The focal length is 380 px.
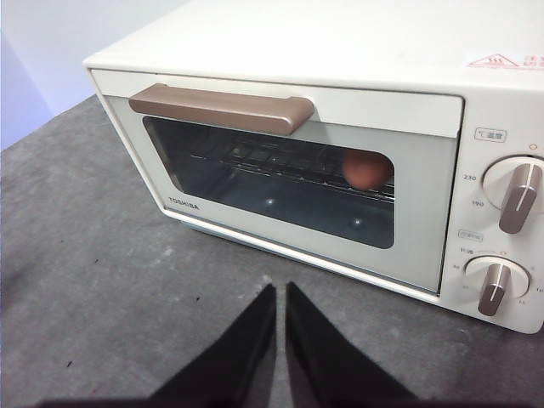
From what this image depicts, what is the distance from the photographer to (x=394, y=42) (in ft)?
0.729

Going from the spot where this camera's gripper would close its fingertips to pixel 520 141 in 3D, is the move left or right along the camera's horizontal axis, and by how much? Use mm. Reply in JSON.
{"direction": "right", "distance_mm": 111}

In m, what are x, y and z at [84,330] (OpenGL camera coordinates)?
(-0.183, -0.120, -0.363)

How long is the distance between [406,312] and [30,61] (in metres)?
1.165

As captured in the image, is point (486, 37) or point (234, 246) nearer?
point (486, 37)

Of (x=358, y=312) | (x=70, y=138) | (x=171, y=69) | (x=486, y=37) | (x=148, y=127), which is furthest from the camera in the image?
(x=70, y=138)

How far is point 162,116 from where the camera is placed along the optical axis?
0.859ft

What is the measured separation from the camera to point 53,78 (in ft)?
3.510

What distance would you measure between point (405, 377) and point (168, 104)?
0.254 m

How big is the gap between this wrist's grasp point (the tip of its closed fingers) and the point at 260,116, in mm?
122

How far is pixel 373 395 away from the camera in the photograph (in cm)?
6.6

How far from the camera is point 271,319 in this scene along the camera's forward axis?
0.100 meters

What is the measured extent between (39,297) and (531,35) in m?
0.473

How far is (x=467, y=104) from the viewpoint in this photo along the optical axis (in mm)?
179

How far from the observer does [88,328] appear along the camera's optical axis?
14.30 inches

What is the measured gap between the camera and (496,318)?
0.263 meters

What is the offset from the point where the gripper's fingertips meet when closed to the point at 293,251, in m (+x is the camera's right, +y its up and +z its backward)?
(0.013, -0.015, -0.226)

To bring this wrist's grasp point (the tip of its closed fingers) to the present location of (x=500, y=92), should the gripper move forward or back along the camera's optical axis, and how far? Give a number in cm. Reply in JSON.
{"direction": "forward", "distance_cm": 4.6}

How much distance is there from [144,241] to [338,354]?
399 mm

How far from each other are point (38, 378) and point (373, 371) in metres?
0.364

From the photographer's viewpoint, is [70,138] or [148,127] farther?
[70,138]

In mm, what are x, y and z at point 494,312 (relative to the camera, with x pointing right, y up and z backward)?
(131, -67, -235)

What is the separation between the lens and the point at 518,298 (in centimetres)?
24.1

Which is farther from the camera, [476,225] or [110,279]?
[110,279]

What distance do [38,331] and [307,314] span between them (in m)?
0.374

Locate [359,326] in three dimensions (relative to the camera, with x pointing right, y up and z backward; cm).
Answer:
(6.7, -10.2, -31.6)

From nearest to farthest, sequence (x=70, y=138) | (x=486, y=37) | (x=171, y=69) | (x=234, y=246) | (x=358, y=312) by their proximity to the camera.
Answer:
1. (x=486, y=37)
2. (x=171, y=69)
3. (x=358, y=312)
4. (x=234, y=246)
5. (x=70, y=138)
